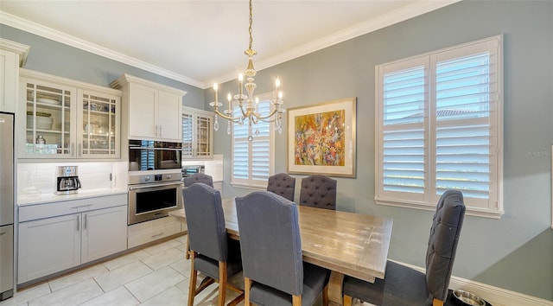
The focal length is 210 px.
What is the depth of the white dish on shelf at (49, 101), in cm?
255.3
